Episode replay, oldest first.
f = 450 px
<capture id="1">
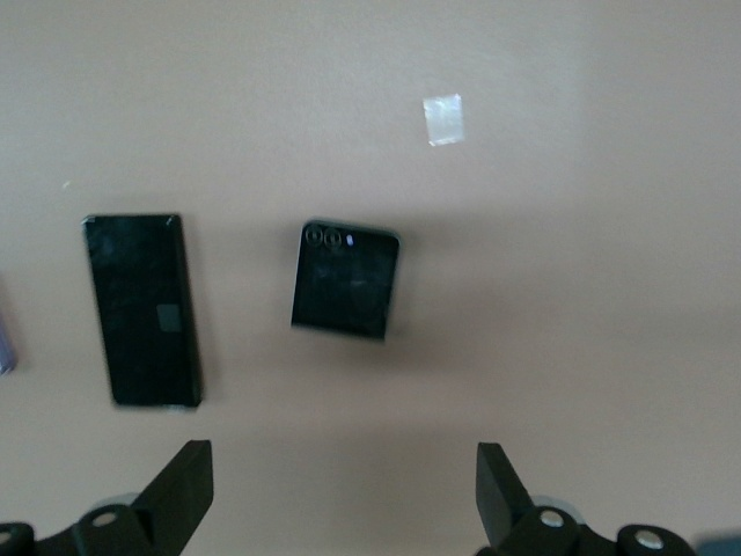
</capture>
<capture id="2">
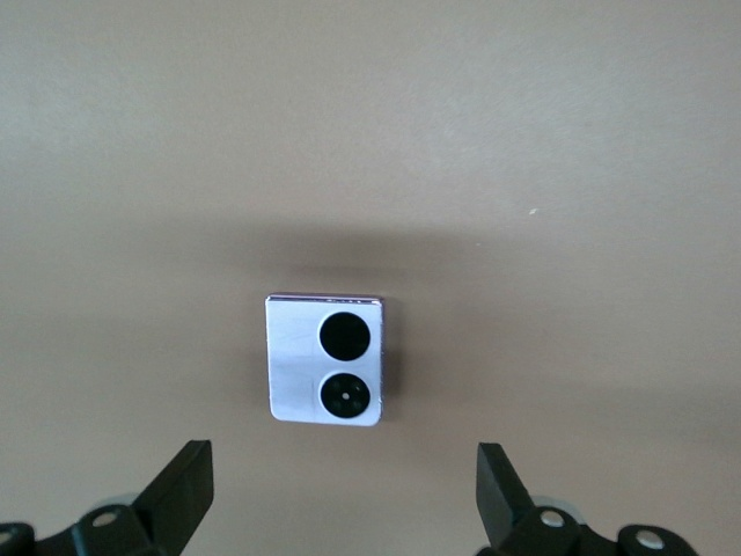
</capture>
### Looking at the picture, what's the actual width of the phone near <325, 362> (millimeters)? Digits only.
73

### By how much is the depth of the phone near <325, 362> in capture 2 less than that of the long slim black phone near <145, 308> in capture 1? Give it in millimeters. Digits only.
60

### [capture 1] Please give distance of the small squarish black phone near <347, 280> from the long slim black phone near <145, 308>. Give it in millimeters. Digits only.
158

